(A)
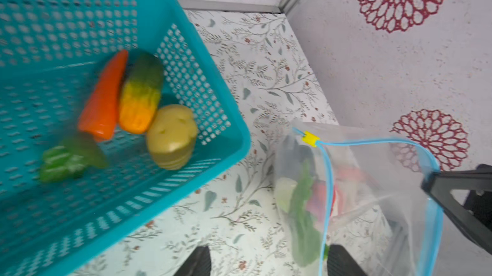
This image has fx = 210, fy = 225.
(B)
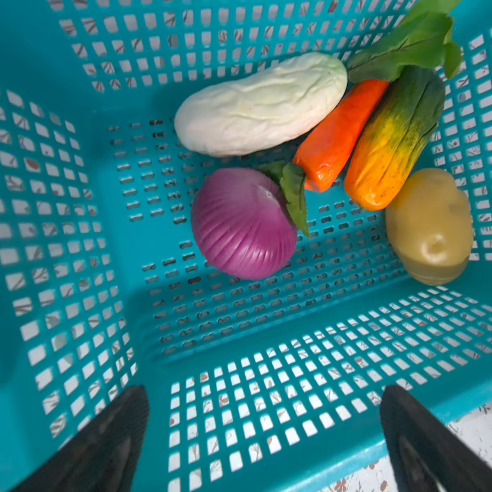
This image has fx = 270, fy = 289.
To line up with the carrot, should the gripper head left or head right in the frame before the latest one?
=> left
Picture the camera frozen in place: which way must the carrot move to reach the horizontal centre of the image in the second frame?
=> left
